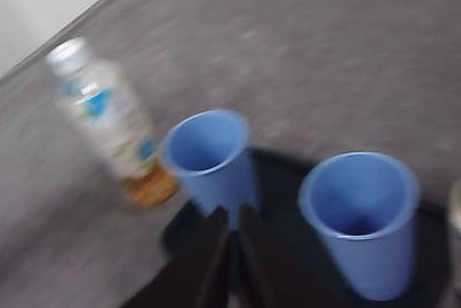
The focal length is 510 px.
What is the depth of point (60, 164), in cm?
67.8
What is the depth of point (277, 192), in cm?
53.5
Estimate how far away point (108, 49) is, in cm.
87.8
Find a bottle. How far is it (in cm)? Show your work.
Pixel: (98, 98)
Edges: (84, 138), (140, 105)
Apparent size = √((140 - 84)² + (138 - 105)²) = 65 px
Physical size ≈ 6.3 cm
Distance = focal length × physical size / apparent size = 510 × 6.3 / 65 = 49.4 cm
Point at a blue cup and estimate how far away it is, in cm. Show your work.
Pixel: (361, 196)
Edges: (333, 157), (412, 277)
Apparent size = √((412 - 333)² + (277 - 157)²) = 144 px
Physical size ≈ 11.6 cm
Distance = focal length × physical size / apparent size = 510 × 11.6 / 144 = 41.1 cm
